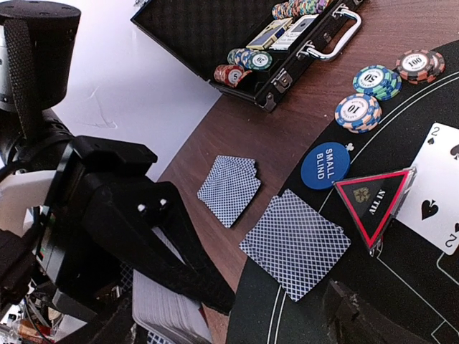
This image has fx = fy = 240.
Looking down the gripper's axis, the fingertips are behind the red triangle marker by 68 mm.
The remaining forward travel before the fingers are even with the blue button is 125 mm.
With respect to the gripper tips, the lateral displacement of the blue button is 79 mm right.
